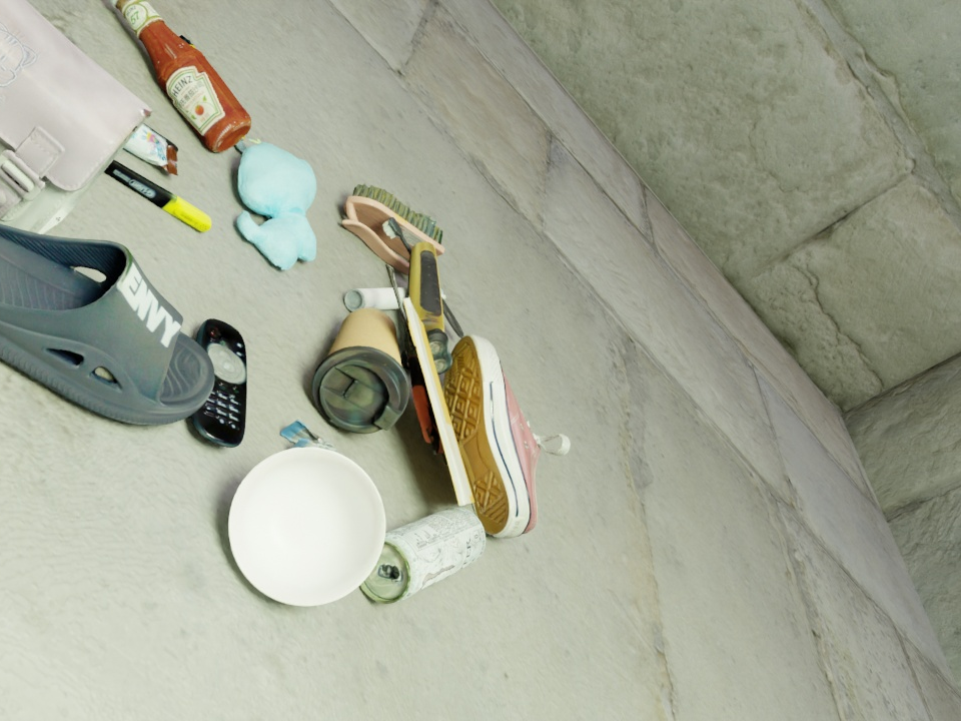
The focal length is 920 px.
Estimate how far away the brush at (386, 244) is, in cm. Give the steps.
Opposite edges: (356, 186), (438, 255)
Actual span parallel to the image plane ≈ 13.7 cm
Span in the image = sqrt((438 - 356)^2 + (255 - 186)^2) = 107 px
Distance from the camera = focal length * actual span / span in the image = 920 * 13.7 / 107 = 117.8 cm
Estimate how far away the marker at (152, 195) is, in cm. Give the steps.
Opposite edges: (110, 164), (210, 228)
Actual span parallel to the image plane ≈ 11.2 cm
Span in the image = sqrt((210 - 110)^2 + (228 - 164)^2) = 119 px
Distance from the camera = focal length * actual span / span in the image = 920 * 11.2 / 119 = 86.6 cm
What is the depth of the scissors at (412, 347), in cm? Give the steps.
Opposite edges: (394, 269), (431, 446)
Actual span parallel to the image plane ≈ 19.1 cm
Span in the image = sqrt((431 - 394)^2 + (446 - 269)^2) = 181 px
Distance from the camera = focal length * actual span / span in the image = 920 * 19.1 / 181 = 97.1 cm
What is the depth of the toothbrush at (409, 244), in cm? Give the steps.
Opposite edges: (386, 220), (463, 333)
Actual span parallel to the image plane ≈ 17.0 cm
Span in the image = sqrt((463 - 386)^2 + (333 - 220)^2) = 137 px
Distance from the camera = focal length * actual span / span in the image = 920 * 17.0 / 137 = 114.2 cm
